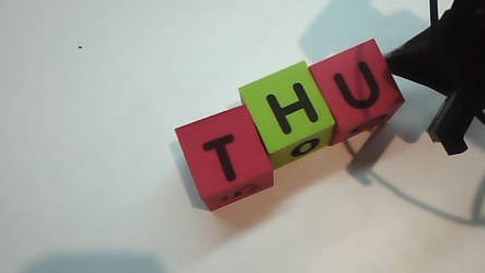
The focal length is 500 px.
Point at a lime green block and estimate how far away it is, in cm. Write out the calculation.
Position in the image: (286, 104)
Opposite edges: (258, 128), (323, 96)
Size in the image = √((323 − 258)² + (128 − 96)²) = 72 px
Physical size ≈ 5.0 cm
Distance = focal length × physical size ÷ size in the image = 500 × 5.0 ÷ 72 = 34.7 cm
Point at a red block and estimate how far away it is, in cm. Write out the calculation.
Position in the image: (228, 159)
Opposite edges: (211, 116), (242, 197)
Size in the image = √((242 − 211)² + (197 − 116)²) = 87 px
Physical size ≈ 6.1 cm
Distance = focal length × physical size ÷ size in the image = 500 × 6.1 ÷ 87 = 35.1 cm
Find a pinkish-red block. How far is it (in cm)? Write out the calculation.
Position in the image: (356, 85)
Opposite edges: (327, 103), (390, 75)
Size in the image = √((390 − 327)² + (103 − 75)²) = 69 px
Physical size ≈ 4.9 cm
Distance = focal length × physical size ÷ size in the image = 500 × 4.9 ÷ 69 = 35.5 cm
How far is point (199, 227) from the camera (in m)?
0.36
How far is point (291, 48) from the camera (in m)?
0.40
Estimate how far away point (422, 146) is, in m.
0.39
